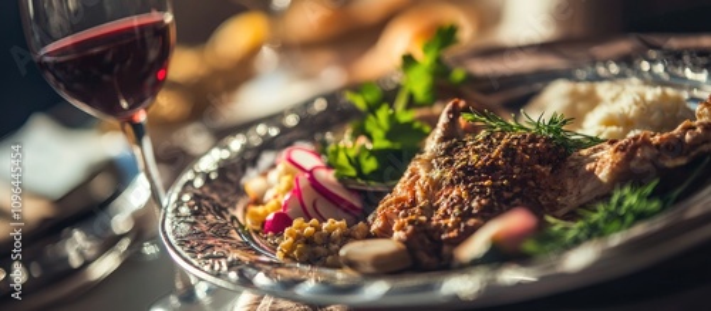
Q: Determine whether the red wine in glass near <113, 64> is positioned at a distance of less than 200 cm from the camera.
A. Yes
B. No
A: A
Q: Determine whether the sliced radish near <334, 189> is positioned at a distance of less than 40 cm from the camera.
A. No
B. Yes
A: A
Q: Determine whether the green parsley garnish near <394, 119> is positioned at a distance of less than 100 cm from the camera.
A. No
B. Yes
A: B
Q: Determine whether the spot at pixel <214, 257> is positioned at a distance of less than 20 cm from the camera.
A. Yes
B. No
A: B
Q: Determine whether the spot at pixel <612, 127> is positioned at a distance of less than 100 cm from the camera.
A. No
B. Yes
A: B
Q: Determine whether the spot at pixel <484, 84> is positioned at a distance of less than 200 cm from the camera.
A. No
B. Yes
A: B
